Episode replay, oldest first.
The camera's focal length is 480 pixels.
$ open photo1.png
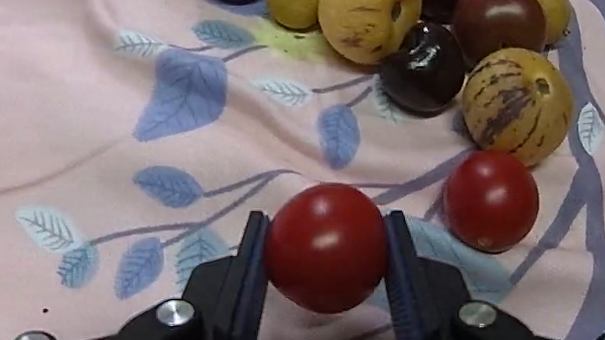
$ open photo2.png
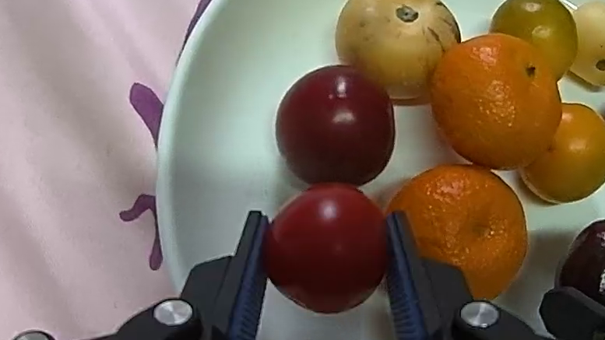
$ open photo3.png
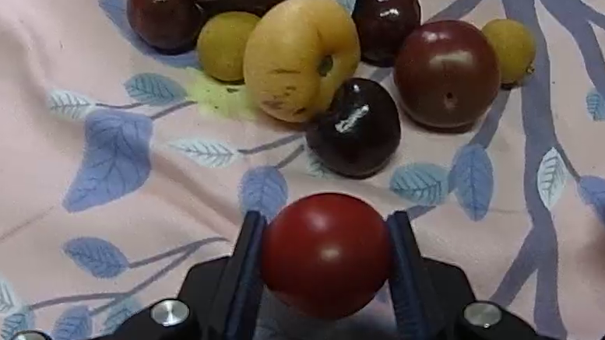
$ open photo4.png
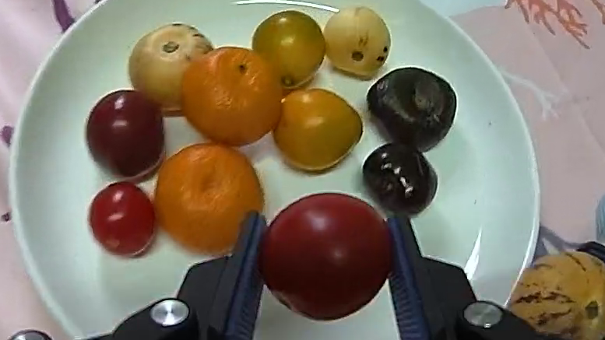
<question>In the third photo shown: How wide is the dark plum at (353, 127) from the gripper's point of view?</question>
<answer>0.033 m.</answer>
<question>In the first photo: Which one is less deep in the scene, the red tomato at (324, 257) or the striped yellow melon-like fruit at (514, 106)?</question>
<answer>The red tomato.</answer>
